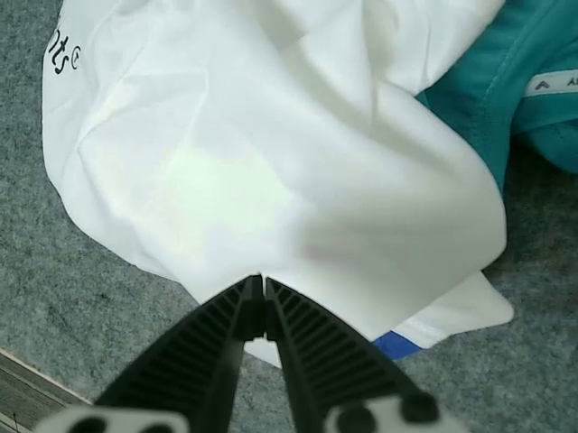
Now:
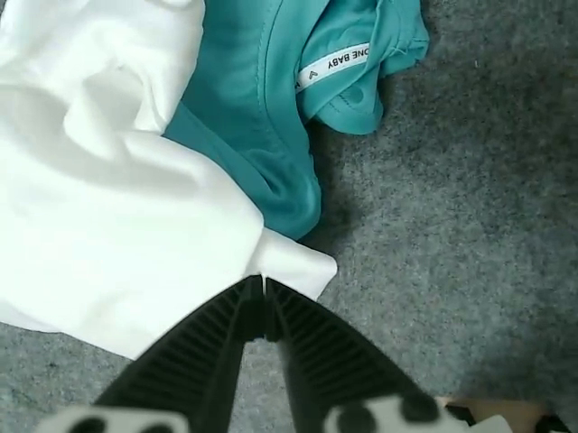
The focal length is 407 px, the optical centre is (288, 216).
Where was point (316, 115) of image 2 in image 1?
[525, 133]
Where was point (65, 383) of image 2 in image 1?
[110, 320]
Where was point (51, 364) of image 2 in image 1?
[103, 295]
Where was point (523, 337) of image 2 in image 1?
out of view
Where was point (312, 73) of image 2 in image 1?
[542, 83]
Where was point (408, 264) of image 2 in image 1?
[553, 331]
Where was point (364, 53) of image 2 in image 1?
out of view
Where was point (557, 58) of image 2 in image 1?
out of view
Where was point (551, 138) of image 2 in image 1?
out of view
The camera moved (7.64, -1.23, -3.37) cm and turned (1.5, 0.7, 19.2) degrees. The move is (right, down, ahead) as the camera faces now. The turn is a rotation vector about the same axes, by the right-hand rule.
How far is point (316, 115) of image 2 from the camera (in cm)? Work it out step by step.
Match in image 1: (525, 133)
Lens distortion: small
With the camera's turn undone = (525, 133) rotated by (-1.5, -0.7, -19.2) degrees = (479, 73)
Parallax in x = 479 - 316 = 163 px
Pixels from centre = 479 - 288 = 191 px
Depth = (focal length × move right - pixels from centre × move ahead) / parallax = (407 × 7.64 - 191 × (-3.37)) / 163 = (3109.48 - (-643.67)) / 163 = 3753.15 / 163 = 23.0 cm
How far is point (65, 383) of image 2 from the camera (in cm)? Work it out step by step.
Match in image 1: (110, 320)
Lens distortion: small
With the camera's turn undone = (110, 320) rotated by (-1.5, -0.7, -19.2) degrees = (149, 386)
Parallax in x = 149 - 65 = 84 px
Pixels from centre = 149 - 288 = -139 px
Depth = (focal length × move right - pixels from centre × move ahead) / parallax = (407 × 7.64 - (-139) × (-3.37)) / 84 = (3109.48 - 468.43) / 84 = 2641.05 / 84 = 31.4 cm
